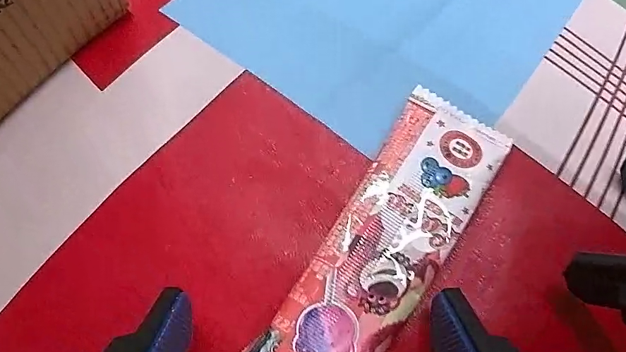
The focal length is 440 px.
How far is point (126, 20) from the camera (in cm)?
19.1
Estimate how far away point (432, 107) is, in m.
0.145
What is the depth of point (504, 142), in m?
0.140
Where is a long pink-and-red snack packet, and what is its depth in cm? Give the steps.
Pixel: (373, 276)
Edge pixels: (318, 248), (411, 313)
Apparent size = √((411 - 318)² + (313 - 248)²) = 113 px
Real size ≈ 3.2 cm
Depth = focal length · real size / apparent size = 440 · 3.2 / 113 = 12.5 cm
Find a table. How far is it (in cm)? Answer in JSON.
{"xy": [387, 1], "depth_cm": 18.3}
